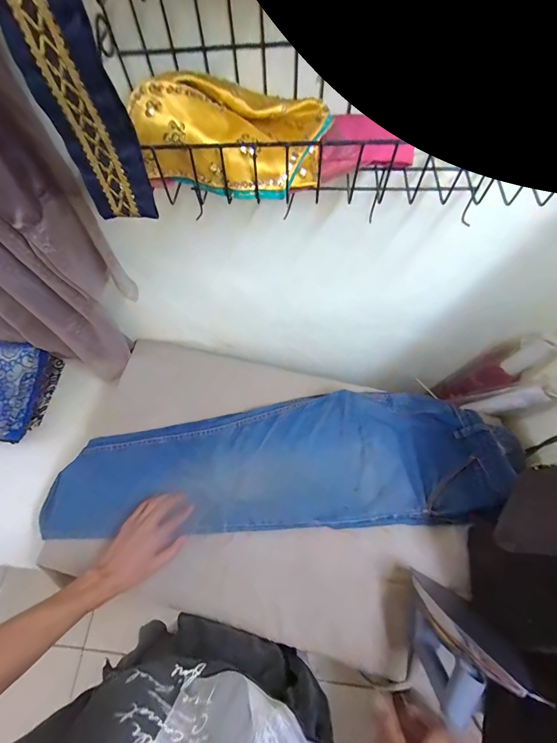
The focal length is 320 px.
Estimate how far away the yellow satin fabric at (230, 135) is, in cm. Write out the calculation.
Edges: (129, 116), (319, 155)
Real size ≈ 16.1 cm
Size in pixels = √((319 − 129)² + (155 − 116)²) = 194 px
Distance = focal length × real size ÷ size in pixels = 320 × 16.1 ÷ 194 = 26.6 cm
